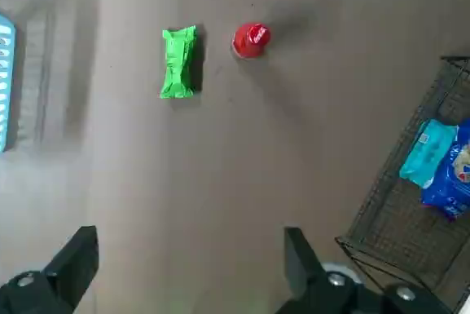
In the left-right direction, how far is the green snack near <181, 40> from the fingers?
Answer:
Left 1.7 in
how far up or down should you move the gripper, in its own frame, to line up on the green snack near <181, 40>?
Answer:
Up 5.7 in
